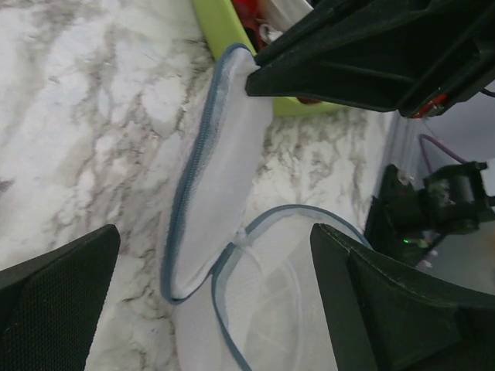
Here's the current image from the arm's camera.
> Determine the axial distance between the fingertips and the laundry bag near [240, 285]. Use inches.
2.5
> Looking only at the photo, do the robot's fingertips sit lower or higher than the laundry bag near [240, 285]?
higher
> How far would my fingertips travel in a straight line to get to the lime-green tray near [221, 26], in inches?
11.9
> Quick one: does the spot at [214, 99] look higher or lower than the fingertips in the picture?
higher
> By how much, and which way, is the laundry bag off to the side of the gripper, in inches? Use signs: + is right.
0.7
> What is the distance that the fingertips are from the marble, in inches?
9.7
